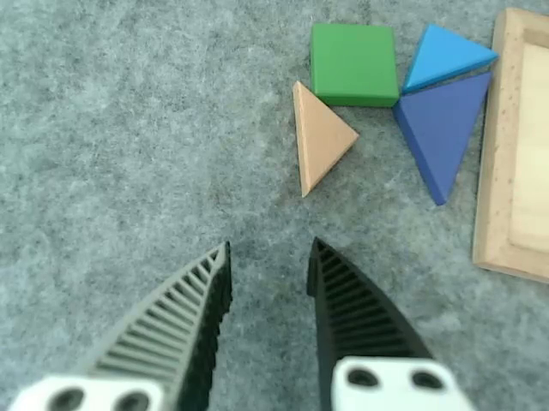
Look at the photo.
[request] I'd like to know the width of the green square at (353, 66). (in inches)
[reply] 1.4
